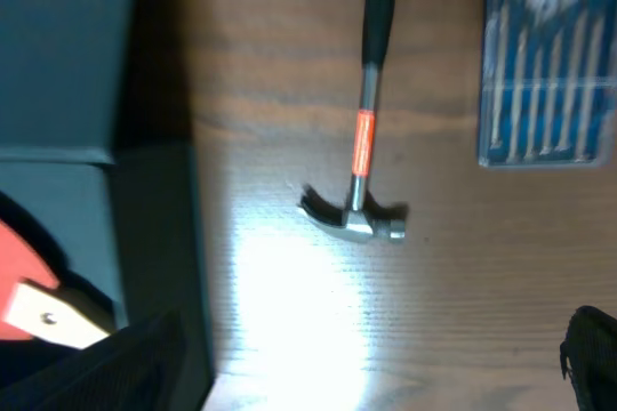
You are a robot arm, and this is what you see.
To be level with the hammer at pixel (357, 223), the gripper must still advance 0.13 metres.
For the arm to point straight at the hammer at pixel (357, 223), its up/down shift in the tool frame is 0.03 metres down.
